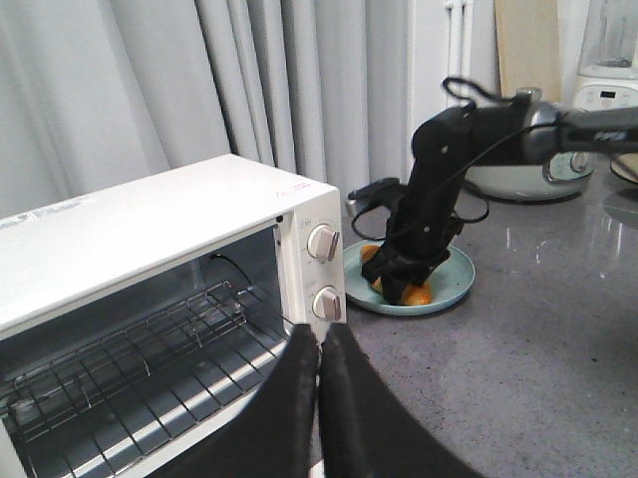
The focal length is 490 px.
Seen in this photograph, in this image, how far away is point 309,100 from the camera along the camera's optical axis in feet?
2.72

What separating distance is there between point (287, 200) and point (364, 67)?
48.7cm

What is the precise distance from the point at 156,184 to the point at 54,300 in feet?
0.71

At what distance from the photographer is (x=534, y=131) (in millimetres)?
423

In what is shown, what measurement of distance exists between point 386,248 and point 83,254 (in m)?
0.33

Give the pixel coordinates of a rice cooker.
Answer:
(518, 169)

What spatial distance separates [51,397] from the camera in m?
0.49

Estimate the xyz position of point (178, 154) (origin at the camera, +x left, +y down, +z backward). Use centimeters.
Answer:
(20.4, -9.4, -71.6)

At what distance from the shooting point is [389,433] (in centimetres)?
7.0

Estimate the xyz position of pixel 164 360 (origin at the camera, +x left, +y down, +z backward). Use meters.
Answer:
(0.169, 0.155, -0.540)

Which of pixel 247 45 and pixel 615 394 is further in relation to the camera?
pixel 247 45

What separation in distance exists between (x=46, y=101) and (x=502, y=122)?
0.50 meters

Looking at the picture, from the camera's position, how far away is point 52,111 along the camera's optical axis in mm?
576

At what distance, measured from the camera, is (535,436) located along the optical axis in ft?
1.49

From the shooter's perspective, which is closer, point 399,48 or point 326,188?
point 326,188

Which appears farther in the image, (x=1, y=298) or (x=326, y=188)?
(x=326, y=188)

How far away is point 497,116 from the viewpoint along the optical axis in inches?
17.62

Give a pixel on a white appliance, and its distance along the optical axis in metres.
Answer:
(608,81), 1.124 metres

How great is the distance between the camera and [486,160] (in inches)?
18.17
